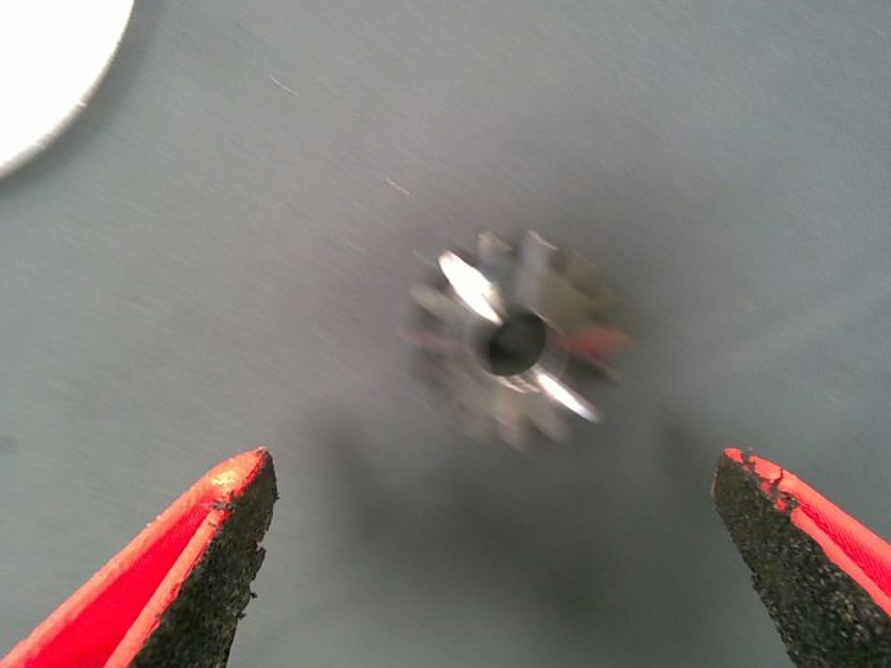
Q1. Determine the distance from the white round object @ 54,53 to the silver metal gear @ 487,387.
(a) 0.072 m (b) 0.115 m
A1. b

